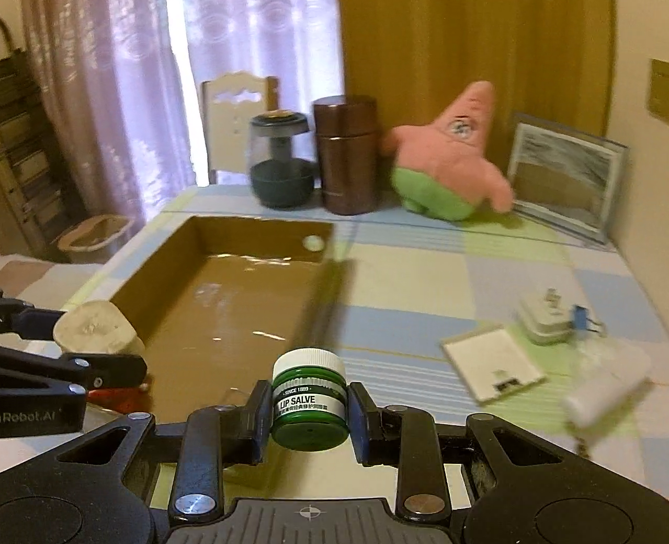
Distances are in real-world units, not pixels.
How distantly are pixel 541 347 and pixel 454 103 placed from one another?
0.412m

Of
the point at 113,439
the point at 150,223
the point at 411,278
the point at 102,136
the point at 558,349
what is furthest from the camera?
the point at 102,136

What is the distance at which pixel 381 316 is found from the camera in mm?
439

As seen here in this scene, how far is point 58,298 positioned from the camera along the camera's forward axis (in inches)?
36.06

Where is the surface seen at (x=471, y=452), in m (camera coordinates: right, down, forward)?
(0.032, 0.041, 0.080)

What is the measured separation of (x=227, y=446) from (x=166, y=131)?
180.6cm

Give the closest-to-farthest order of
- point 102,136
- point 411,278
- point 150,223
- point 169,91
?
point 411,278 < point 150,223 < point 169,91 < point 102,136

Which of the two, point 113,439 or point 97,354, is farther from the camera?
point 97,354

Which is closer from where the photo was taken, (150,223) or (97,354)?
(97,354)

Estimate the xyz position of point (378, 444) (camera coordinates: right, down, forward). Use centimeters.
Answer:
(1.2, 4.3, 9.2)

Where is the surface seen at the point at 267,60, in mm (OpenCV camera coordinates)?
(-248, -834, 1364)

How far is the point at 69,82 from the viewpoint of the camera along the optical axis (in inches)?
58.91

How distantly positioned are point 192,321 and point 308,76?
1.298 metres

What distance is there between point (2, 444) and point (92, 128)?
1.860 metres

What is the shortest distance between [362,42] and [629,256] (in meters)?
0.562

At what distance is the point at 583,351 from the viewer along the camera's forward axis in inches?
13.29

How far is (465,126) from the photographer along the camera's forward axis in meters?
0.574

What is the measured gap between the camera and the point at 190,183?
170.2 cm

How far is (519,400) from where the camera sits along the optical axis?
12.90 inches

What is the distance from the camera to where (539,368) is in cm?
35.4

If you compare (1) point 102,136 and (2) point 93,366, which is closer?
(2) point 93,366

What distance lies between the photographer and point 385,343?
1.320ft

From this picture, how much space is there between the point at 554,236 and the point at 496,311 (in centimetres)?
24.4
